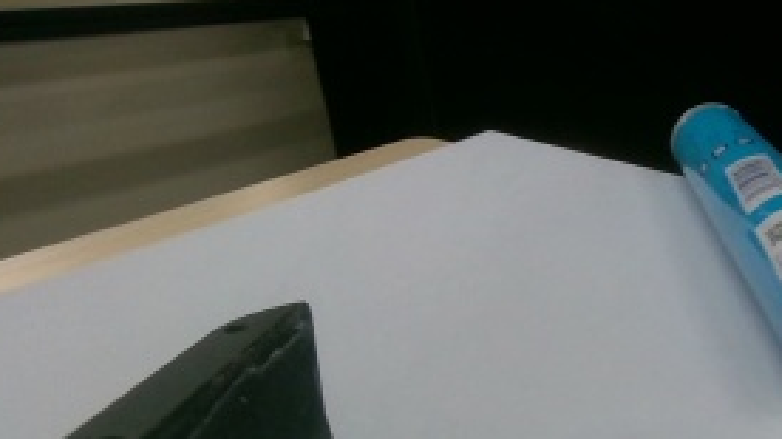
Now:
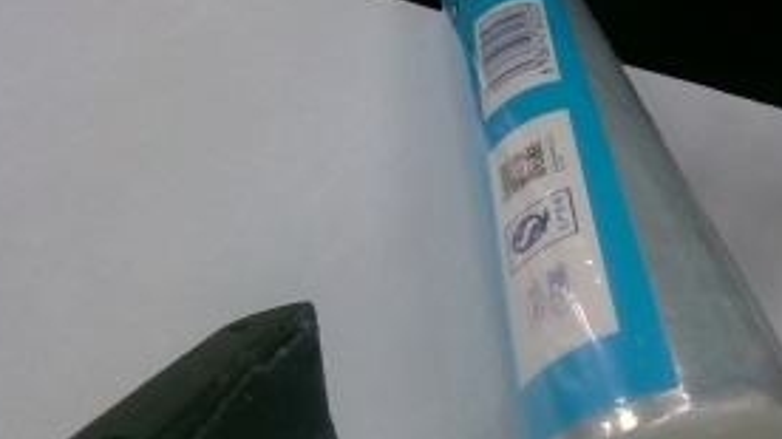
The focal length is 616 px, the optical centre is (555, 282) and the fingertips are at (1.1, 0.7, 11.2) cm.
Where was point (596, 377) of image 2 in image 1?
out of view
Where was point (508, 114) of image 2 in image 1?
[763, 210]
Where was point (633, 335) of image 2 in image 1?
out of view
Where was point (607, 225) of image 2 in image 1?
out of view
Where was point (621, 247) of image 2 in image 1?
out of view
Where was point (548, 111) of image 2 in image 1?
out of view
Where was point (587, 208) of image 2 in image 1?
out of view
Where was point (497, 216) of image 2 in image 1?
[768, 253]
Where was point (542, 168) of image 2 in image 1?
out of view
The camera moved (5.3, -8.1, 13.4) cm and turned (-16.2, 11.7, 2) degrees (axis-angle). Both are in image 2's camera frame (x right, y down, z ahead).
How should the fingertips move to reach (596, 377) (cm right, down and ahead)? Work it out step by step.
In image 1: out of view, so can't triangulate
Depth by eye ≈ 10.5 cm
Right of the camera = (x - centre x) · depth / focal length = (596 - 555) · 10.5 / 616 = 0.7 cm
Down from the camera = (y - centre y) · depth / focal length = (377 - 282) · 10.5 / 616 = 1.6 cm
Offset = (right, down, depth) - fingertips = (0.7, 1.6, 10.5) - (1.1, 0.7, 11.2) = (-0.4, 0.9, -0.7) cm
Would closing now pinch that exact spot? yes
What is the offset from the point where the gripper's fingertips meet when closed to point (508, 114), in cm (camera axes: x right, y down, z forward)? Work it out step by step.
In image 1: (763, 210)
Lens distortion: small
Without the rotation = (763, 210) rotated by (16.2, -11.7, -2) degrees = (634, 24)
Disparity in x = 634 - 508 = 126 px
Pixels from centre = 634 - 555 = 79 px
Depth = (focal length · move right - pixels from centre · move ahead) / disparity = (616 · 5.3 - 79 · 13.4) / 126 = (3264.8 - 1058.6) / 126 = 2206.2 / 126 = 17.5 cm
Right of the camera = (x - centre x) · depth / focal length = (508 - 555) · 17.5 / 616 = -1.3 cm
Down from the camera = (y - centre y) · depth / focal length = (114 - 282) · 17.5 / 616 = -4.8 cm
Offset = (right, down, depth) - fingertips = (-1.3, -4.8, 17.5) - (1.1, 0.7, 11.2) = (-2.4, -5.5, 6.3) cm
Would closing now pinch that exact spot? no
